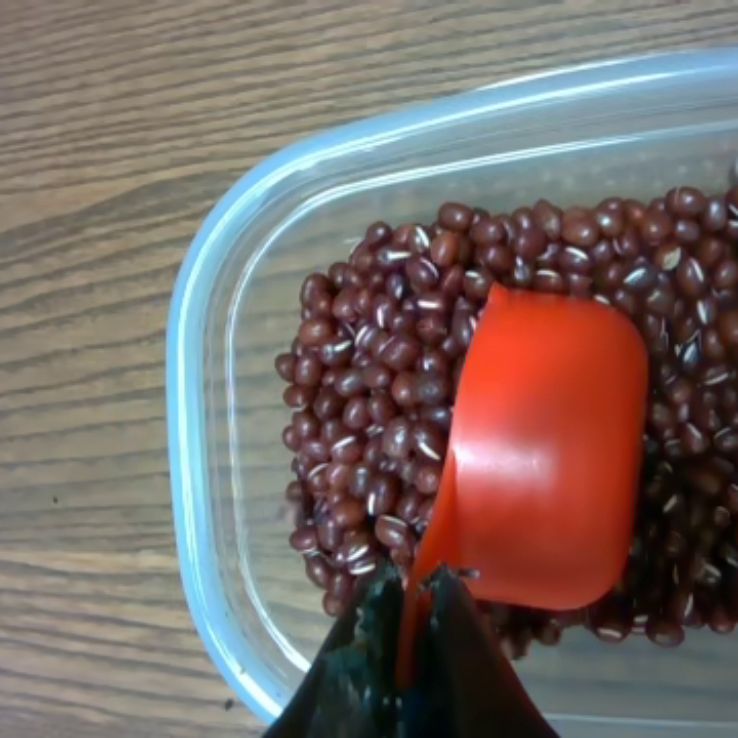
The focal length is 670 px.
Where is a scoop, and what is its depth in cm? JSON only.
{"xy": [529, 525], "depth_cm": 10.8}
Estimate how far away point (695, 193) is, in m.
0.13
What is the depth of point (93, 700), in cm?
21.4
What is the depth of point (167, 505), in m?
0.21
